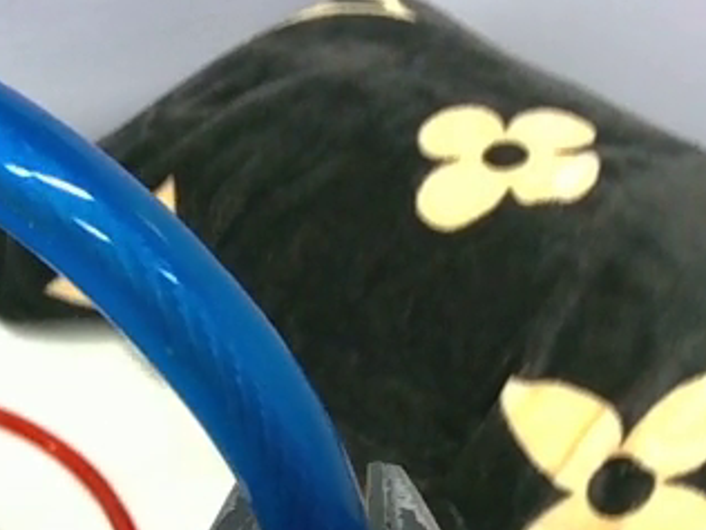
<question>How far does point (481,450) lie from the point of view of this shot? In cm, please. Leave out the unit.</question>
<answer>48</answer>
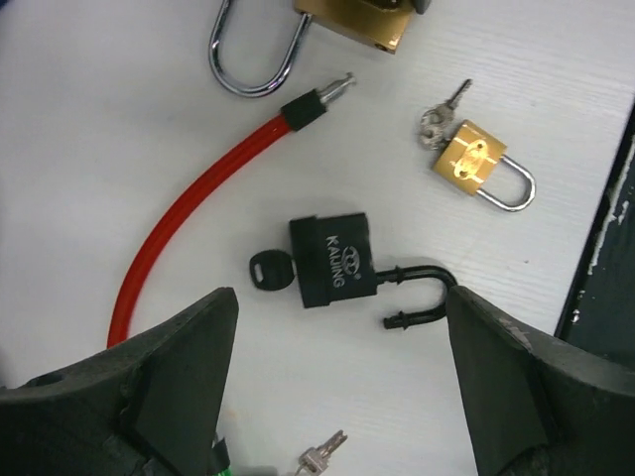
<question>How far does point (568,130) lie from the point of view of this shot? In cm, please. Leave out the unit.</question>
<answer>26</answer>
